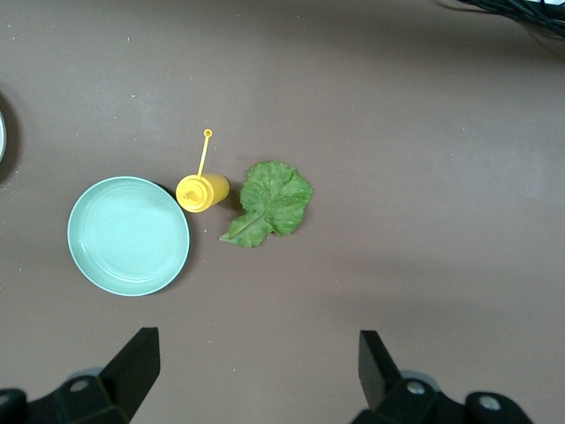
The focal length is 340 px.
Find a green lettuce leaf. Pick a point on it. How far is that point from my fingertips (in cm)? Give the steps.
Where the fingertips would meet: at (262, 338), depth ≈ 16.4 cm
Green lettuce leaf: at (275, 194), depth ≈ 55.7 cm
Forward = object depth - fingertip depth = 55.7 - 16.4 = 39.3 cm
Right of the fingertips ≈ -0.4 cm
Down from the fingertips ≈ -9.1 cm
Straight-line distance = √(forward² + right² + down²) = √(39.3² + (-0.4)² + (-9.1)²) = 40.3 cm
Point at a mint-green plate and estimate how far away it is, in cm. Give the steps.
Pixel: (128, 236)
Edge pixels: (67, 236), (189, 236)
Size in pixels = 189 - 67 = 122 px
True size ≈ 19.9 cm
Depth = focal length · true size / size in pixels = 340 · 19.9 / 122 = 55.5 cm
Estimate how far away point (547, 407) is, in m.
0.603
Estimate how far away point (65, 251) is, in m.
0.582
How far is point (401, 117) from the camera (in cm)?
55.6
